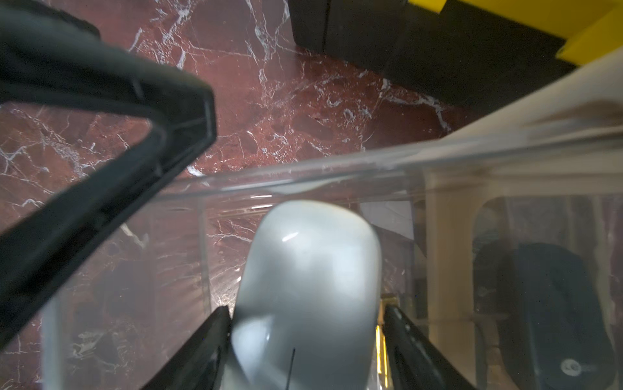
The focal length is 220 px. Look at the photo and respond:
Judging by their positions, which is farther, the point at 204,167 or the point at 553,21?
the point at 204,167

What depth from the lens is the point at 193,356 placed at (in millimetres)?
67

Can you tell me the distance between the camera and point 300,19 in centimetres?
22.6

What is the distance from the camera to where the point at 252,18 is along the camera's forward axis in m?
0.28

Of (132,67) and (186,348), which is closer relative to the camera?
(132,67)

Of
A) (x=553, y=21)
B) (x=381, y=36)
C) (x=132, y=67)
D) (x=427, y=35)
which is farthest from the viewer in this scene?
(x=381, y=36)

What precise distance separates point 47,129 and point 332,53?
0.37 meters

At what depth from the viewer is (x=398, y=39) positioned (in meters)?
0.20

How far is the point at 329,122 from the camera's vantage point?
271 millimetres

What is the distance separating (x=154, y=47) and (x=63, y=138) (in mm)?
159

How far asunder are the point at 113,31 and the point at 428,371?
17.13 inches

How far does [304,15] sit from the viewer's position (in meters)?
0.22

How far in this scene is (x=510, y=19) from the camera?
0.14 metres

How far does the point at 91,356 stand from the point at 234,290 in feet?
0.61

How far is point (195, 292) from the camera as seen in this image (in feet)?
0.87

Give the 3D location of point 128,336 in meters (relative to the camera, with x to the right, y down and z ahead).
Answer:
(-0.214, 0.162, 0.264)

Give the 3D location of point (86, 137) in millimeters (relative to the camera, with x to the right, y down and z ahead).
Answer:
(-279, -65, 277)
